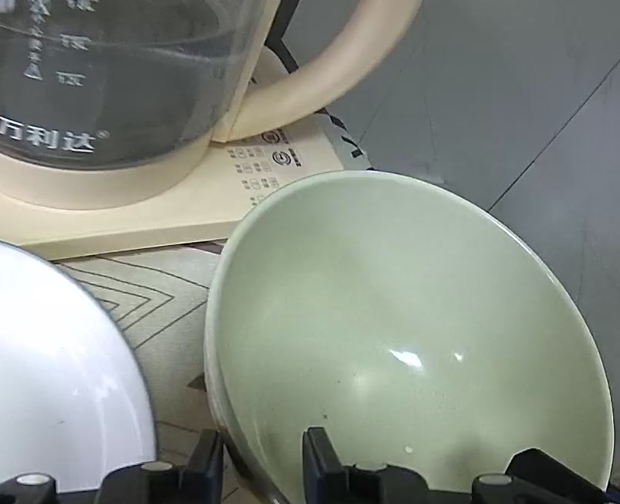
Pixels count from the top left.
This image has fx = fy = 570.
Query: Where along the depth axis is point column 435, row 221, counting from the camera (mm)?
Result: About 227 mm
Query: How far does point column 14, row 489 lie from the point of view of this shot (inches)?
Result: About 3.2 in
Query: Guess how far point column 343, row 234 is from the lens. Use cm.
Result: About 21.9 cm
